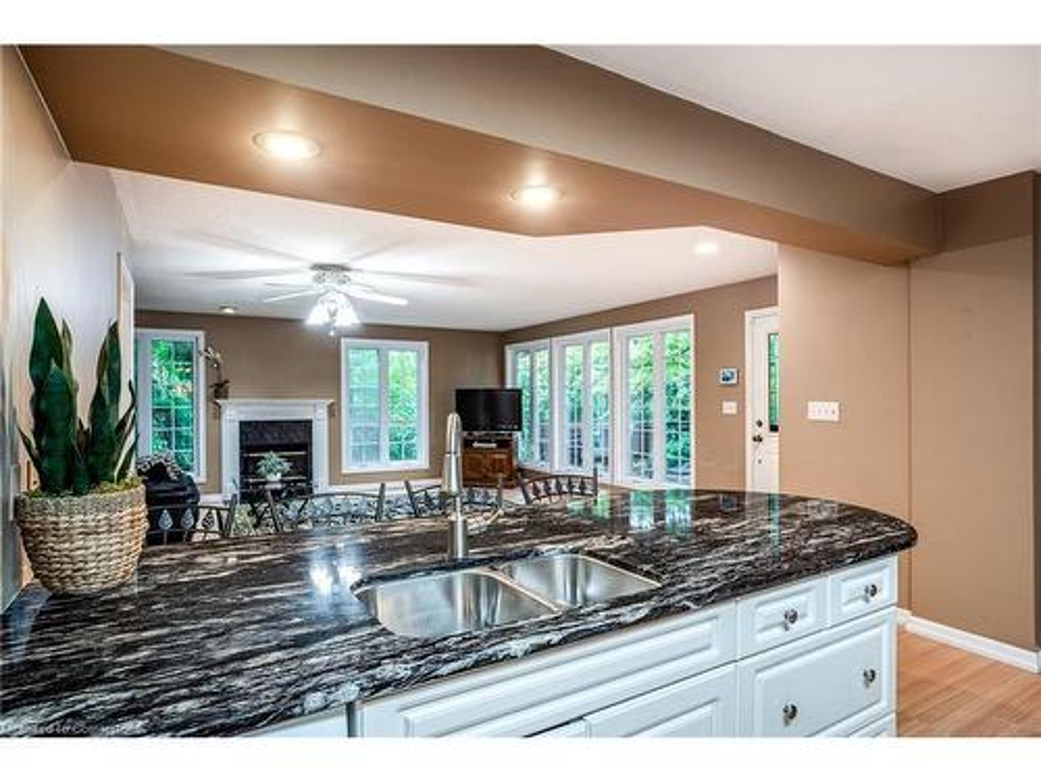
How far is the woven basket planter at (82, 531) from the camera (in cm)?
121.0
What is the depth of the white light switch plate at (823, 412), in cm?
369.5
